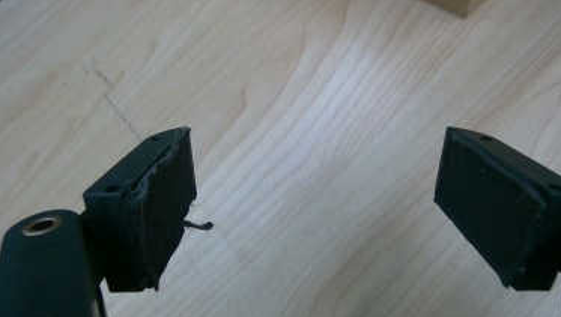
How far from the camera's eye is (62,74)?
0.27m

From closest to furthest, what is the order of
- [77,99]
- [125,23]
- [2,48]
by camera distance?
[77,99] < [125,23] < [2,48]

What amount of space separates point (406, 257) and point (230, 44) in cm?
17.1

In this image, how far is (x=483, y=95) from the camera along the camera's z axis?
15.2 centimetres

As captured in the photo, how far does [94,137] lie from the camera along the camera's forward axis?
0.743 ft

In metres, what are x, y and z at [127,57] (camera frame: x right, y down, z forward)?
(-0.117, -0.077, 0.251)

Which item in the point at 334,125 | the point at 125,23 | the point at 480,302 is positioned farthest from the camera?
the point at 125,23

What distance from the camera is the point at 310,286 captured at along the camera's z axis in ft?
0.47

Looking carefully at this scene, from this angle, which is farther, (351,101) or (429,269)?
(351,101)

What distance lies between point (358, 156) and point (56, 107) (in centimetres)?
23.3

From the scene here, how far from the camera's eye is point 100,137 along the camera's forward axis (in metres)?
0.22

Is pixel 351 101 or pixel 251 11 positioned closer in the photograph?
pixel 351 101

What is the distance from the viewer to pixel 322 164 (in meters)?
0.17

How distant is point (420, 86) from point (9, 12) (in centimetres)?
41.0

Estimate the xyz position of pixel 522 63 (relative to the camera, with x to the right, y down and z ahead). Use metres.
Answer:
(0.118, -0.046, 0.152)

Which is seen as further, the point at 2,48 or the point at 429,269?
the point at 2,48

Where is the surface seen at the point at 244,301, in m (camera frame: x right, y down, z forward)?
(-0.016, 0.066, 0.151)

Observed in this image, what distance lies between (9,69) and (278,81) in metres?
0.26

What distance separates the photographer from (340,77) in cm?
18.2

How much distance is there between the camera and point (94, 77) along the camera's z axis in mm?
254

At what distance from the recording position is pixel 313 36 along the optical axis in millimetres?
200

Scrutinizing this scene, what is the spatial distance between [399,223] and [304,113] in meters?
0.08

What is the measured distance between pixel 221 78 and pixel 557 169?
0.18 m
